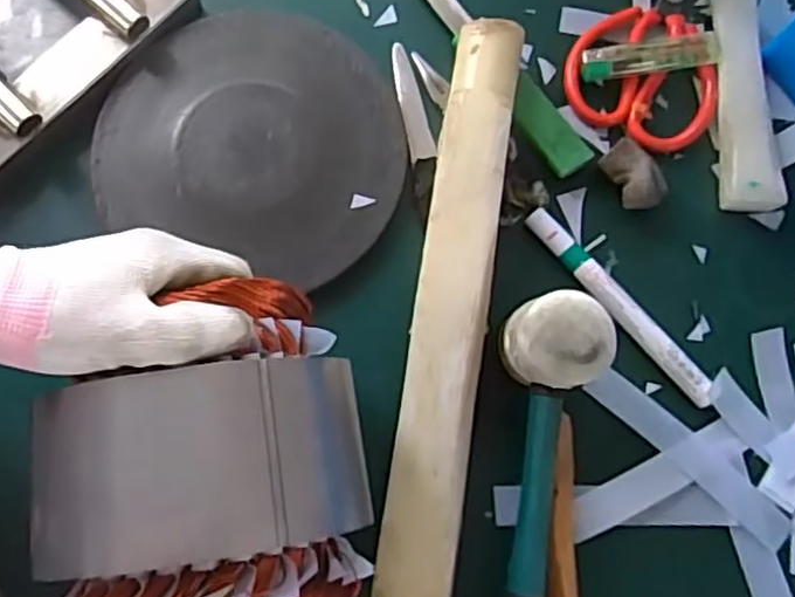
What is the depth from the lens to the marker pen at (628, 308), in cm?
43.2
